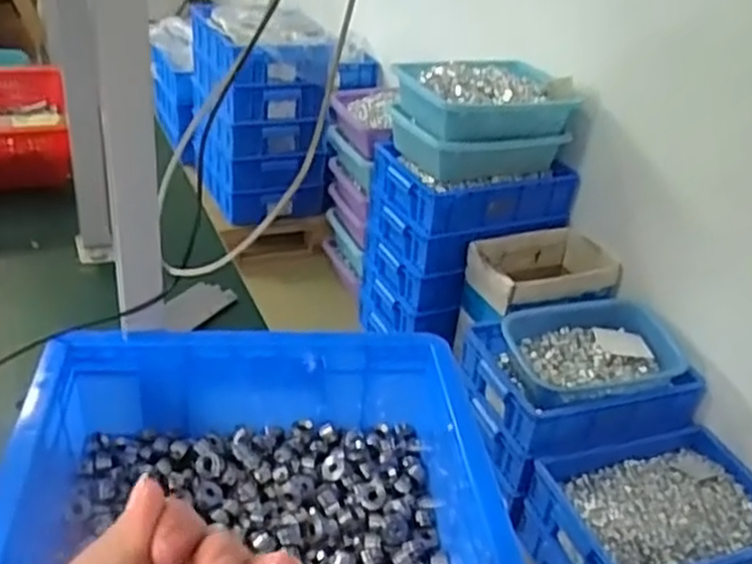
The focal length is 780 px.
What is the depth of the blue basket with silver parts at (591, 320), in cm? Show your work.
Edge pixels: (512, 364), (674, 338)
True size ~ 35.2 cm
Size in pixels = sqrt((674 - 512)**2 + (364 - 338)**2) = 164 px
Depth = focal length * true size / size in pixels = 780 * 35.2 / 164 = 167.4 cm
